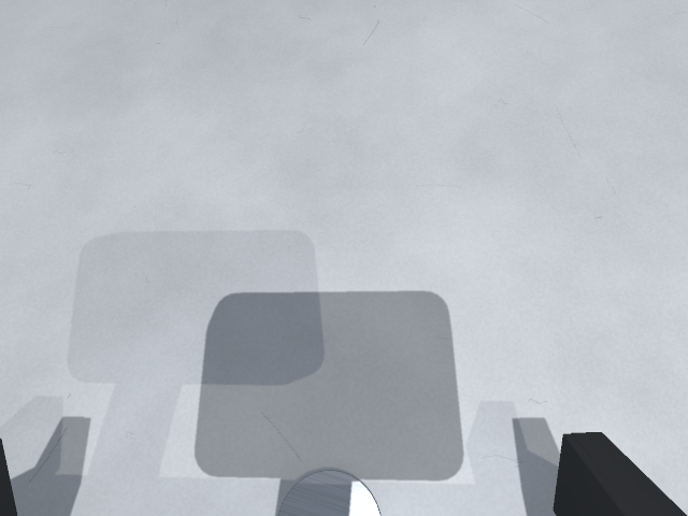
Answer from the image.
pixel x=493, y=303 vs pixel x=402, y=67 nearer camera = pixel x=493, y=303
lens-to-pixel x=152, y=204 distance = 15.0 centimeters
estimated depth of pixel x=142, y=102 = 17.0 centimeters
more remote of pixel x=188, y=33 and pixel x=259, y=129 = pixel x=188, y=33
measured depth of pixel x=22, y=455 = 11.9 centimeters
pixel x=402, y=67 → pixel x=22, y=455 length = 16.2 centimeters
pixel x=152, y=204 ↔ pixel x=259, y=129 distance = 4.3 centimeters
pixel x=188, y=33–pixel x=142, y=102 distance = 3.6 centimeters
